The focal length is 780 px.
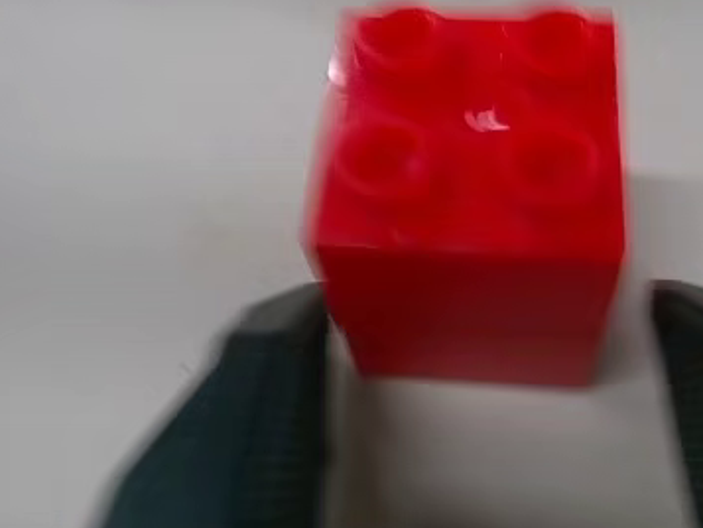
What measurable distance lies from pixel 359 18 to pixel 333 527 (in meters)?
0.060

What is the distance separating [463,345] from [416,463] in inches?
0.63

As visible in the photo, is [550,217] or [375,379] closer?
[550,217]

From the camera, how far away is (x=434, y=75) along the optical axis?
8.7 cm

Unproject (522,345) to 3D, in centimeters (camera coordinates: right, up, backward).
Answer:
(2.0, -1.0, -9.2)

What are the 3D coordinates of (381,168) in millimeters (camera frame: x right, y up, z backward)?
(3, 10, -82)

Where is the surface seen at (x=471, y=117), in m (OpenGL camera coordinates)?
(0.013, 0.016, -0.084)

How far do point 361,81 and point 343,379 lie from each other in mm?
39

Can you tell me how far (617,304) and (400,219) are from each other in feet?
0.131

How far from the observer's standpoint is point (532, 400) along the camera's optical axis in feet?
0.325

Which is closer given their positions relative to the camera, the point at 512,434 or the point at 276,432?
the point at 276,432

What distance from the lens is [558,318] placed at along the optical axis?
0.086 m

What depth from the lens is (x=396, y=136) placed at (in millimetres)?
83

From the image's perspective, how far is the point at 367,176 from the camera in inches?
3.20

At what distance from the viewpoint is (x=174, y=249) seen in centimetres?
11.1

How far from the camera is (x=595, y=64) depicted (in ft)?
0.279

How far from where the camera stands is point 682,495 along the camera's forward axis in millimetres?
90

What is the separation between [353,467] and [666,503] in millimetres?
38

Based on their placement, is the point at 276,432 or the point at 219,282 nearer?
the point at 276,432

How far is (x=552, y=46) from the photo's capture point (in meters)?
0.086
